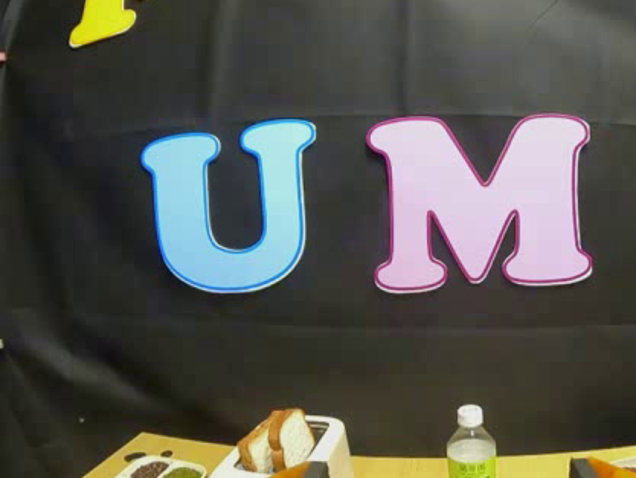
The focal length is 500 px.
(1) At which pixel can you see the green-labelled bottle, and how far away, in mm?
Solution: (472, 475), 504 millimetres
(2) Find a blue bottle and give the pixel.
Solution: No blue bottle visible.
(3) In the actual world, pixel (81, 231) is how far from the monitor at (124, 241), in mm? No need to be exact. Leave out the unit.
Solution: No monitor visible.
